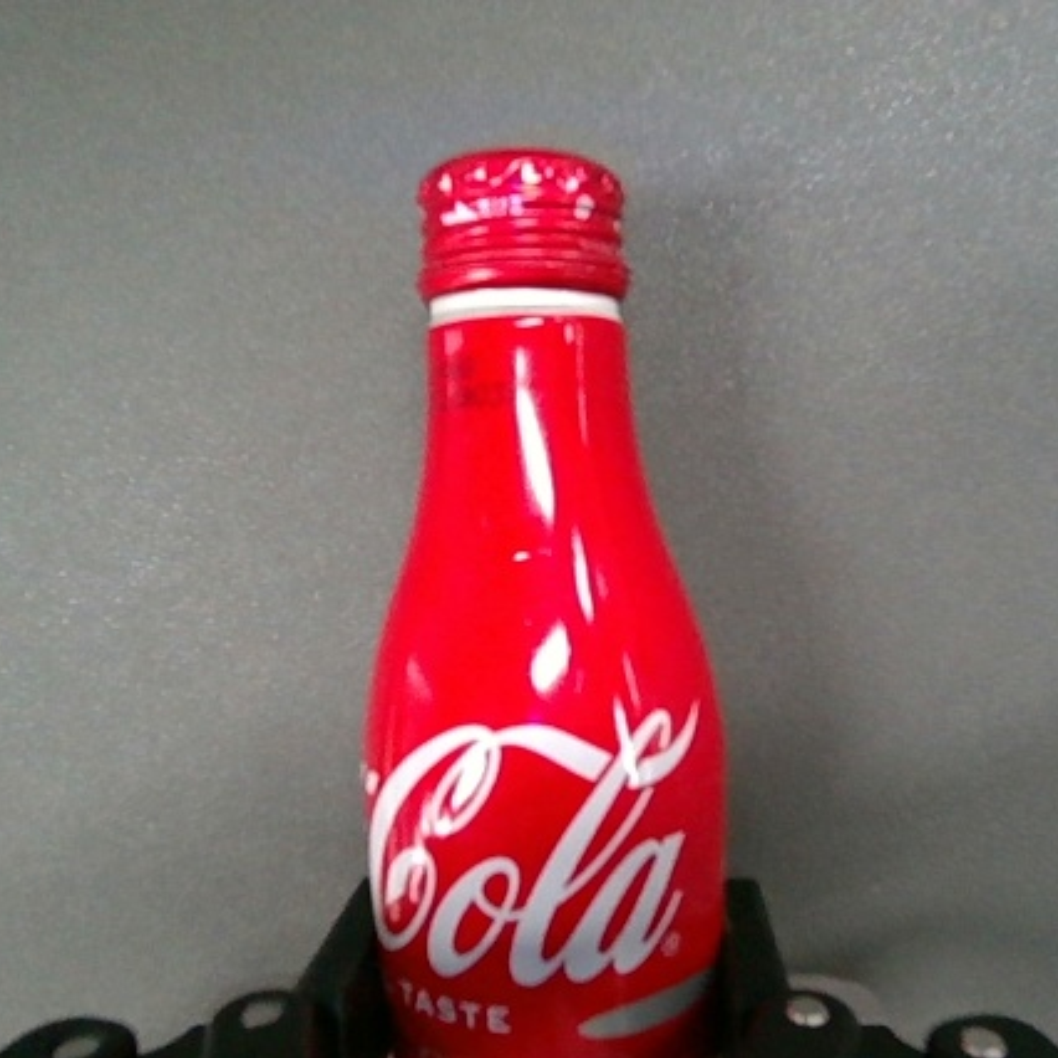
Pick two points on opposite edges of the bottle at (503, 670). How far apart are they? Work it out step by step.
True size ≈ 4.0 cm
Edges: (376, 670), (709, 670)
Size in the image = 709 − 376 = 333 px
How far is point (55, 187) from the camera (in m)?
0.162
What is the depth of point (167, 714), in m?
0.171
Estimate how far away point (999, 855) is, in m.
0.161
